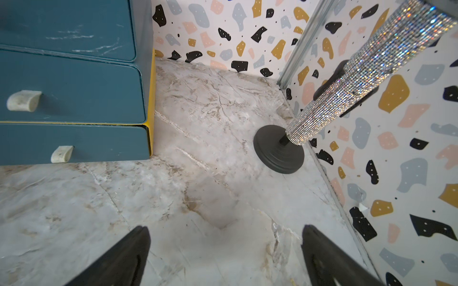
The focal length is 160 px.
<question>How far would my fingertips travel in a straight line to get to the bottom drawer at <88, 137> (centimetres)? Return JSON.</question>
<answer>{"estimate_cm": 20}</answer>
